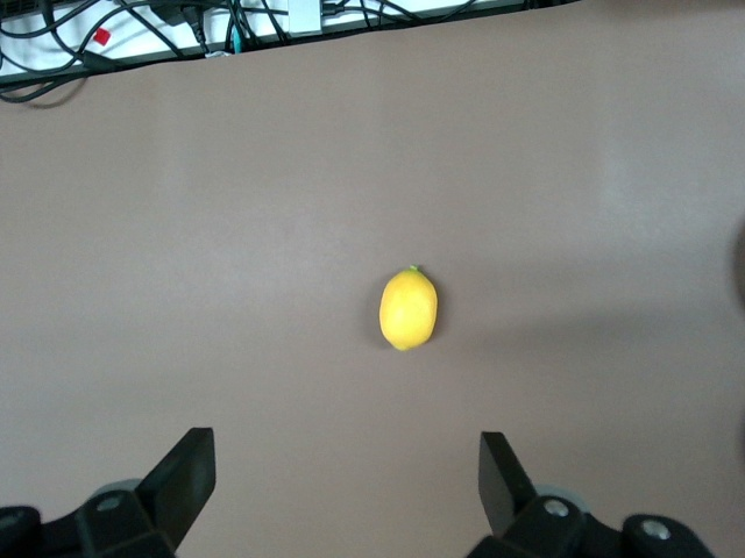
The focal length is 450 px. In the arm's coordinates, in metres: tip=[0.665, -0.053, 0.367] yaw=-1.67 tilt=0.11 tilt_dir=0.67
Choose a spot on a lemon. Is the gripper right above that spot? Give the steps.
Lemon: at (408, 308)
Where the gripper would land: (391, 338)
Error right in the image ~ 0.018 m
Error up in the image ~ 0.033 m
Image right, in the arm's axes = (cos(yaw), sin(yaw)) = (cos(-1.67), sin(-1.67)) = (-0.099, -0.995)
Image up, in the arm's axes = (-sin(yaw), cos(yaw)) = (0.995, -0.099)
Move = error right * image right + error up * image up = 0.018 * (-0.099, -0.995) + 0.033 * (0.995, -0.099) = (0.031, -0.021) m
New position = tip + move = (0.665, -0.053) + (0.031, -0.021) = (0.696, -0.074) m
Distance to move = sqrt(0.031**2 + (-0.021)**2) = 0.037 m
Lined up (within 0.02 m)? 0.037 >= 0.02, so no
